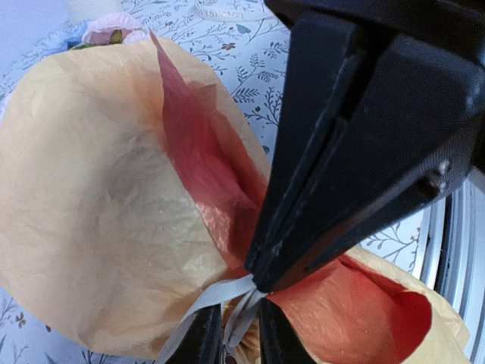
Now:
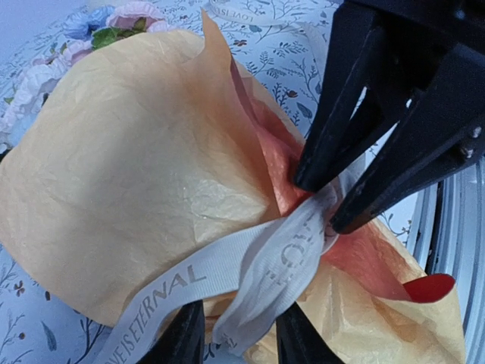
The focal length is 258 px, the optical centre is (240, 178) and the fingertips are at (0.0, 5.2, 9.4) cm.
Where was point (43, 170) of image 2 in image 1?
[12, 200]
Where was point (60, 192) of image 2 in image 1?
[34, 221]
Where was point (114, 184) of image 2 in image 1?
[85, 210]
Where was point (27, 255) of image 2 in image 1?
[17, 285]
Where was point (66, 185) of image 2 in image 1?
[38, 214]
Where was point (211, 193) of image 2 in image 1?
[192, 215]
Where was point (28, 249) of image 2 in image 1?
[17, 279]
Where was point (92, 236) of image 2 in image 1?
[76, 262]
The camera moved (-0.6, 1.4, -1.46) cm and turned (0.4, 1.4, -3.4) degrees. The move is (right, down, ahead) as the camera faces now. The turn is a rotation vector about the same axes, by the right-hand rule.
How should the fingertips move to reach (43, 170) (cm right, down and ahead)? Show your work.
Match in image 1: (12, 200)
Lens distortion: too large to triangulate
Depth by eye ~ 11.3 cm
Right of the camera ~ -10.7 cm
Down from the camera ~ -0.5 cm
From the fingertips = (right, down, depth) - fingertips = (-10.7, -0.5, 11.3) - (0.0, 5.2, 9.4) = (-10.7, -5.7, 1.9) cm
Between the fingers? no
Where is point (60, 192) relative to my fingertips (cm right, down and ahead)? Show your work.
Match in image 1: (34, 221)
Lens distortion: too large to triangulate
Depth by eye ~ 11.5 cm
Right of the camera ~ -9.6 cm
Down from the camera ~ 0.8 cm
From the fingertips = (right, down, depth) - fingertips = (-9.6, 0.8, 11.5) - (0.0, 5.2, 9.4) = (-9.6, -4.4, 2.1) cm
Between the fingers? no
